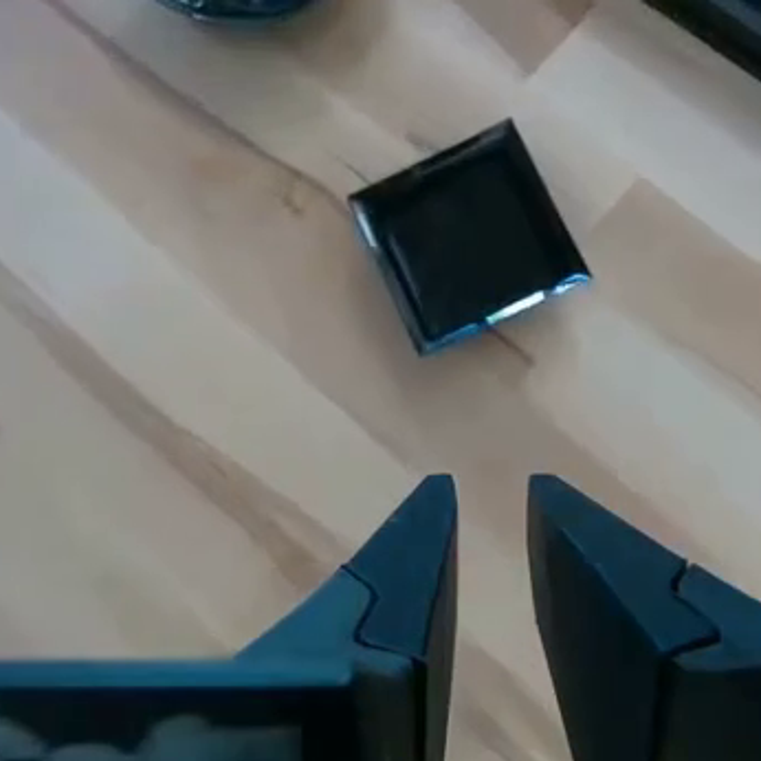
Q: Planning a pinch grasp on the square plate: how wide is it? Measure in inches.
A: Somewhere near 2.5 inches.
